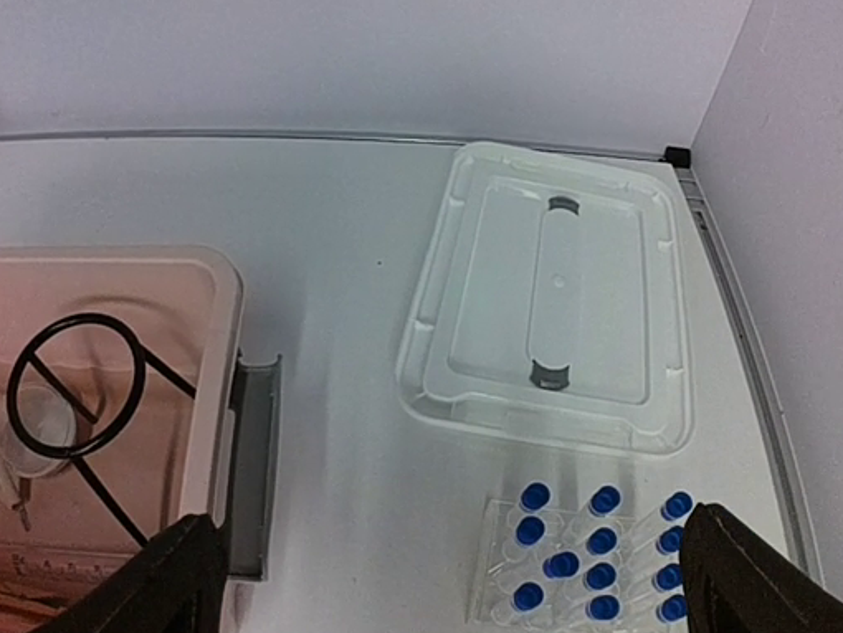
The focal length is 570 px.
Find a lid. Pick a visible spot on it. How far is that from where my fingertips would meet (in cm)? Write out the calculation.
Where the fingertips would meet: at (448, 551), depth ~ 9.3 cm
Lid: at (547, 336), depth ~ 42.4 cm
Forward = object depth - fingertip depth = 42.4 - 9.3 = 33.1 cm
Right of the fingertips ~ 7.3 cm
Down from the fingertips ~ 0.4 cm
Straight-line distance = sqrt(forward**2 + right**2 + down**2) = sqrt(33.1**2 + 7.3**2 + 0.4**2) = 33.9 cm
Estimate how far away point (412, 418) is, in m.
0.375
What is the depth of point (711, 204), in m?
0.564
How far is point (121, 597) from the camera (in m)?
0.062
